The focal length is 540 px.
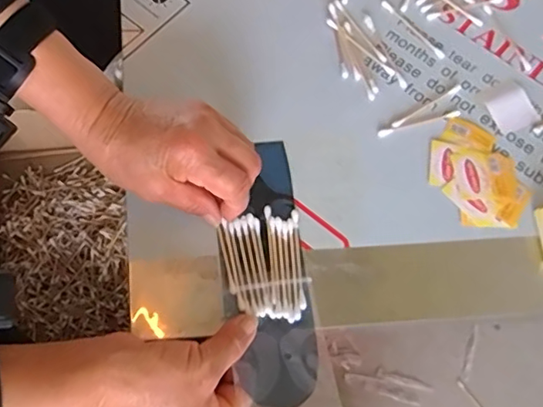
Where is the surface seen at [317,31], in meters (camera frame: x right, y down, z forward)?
(0.038, -0.148, 0.471)

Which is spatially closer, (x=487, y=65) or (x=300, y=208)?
(x=300, y=208)

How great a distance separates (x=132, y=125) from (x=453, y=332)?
27.00 inches

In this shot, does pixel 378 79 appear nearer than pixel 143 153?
No

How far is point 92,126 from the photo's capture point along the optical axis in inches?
13.15

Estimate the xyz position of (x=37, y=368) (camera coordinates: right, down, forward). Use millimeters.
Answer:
(-127, 90, 276)

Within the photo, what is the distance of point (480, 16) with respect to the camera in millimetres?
503

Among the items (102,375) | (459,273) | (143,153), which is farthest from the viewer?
(459,273)

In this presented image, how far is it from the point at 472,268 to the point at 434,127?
0.391 ft

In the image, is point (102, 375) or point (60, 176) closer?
point (102, 375)

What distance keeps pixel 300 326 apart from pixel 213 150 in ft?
0.45

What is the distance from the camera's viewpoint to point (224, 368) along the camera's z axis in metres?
0.32

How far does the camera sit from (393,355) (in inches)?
32.80

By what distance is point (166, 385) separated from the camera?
0.968 feet

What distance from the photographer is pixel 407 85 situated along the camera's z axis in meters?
0.47

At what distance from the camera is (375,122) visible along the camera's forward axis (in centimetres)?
44.8

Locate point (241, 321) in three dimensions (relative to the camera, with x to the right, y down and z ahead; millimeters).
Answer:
(-21, 78, 353)

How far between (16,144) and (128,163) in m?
0.56

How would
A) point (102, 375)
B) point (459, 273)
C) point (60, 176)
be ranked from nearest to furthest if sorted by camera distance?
1. point (102, 375)
2. point (459, 273)
3. point (60, 176)

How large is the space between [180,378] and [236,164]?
13.9 centimetres

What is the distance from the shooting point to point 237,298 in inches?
14.59

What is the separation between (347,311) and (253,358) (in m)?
0.07

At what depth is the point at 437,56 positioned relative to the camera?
482 millimetres
